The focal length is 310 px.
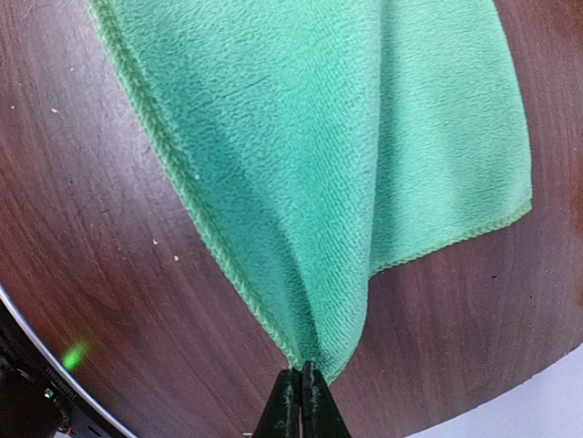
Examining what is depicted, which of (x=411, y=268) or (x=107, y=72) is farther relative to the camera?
(x=411, y=268)

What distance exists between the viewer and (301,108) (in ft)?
0.303

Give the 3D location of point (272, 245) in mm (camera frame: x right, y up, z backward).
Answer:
(-8, -10, -102)

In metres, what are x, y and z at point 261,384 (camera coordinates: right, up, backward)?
(-0.020, -0.097, -0.161)

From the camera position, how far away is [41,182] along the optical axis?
4.48 inches

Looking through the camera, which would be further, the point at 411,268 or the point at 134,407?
the point at 134,407

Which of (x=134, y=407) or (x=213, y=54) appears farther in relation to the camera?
(x=134, y=407)

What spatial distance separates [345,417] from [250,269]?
14.8 centimetres

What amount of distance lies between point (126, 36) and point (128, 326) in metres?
0.140

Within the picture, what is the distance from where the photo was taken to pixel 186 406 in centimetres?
17.0

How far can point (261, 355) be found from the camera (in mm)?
151

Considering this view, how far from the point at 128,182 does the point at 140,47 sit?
0.184ft

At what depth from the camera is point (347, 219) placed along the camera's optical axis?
0.310 feet

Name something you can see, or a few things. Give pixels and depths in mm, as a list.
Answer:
- green towel [337, 164]: 91 mm

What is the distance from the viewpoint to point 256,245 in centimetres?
10.1

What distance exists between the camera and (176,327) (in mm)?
144

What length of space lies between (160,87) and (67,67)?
58 millimetres

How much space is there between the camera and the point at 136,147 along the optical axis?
11.1cm
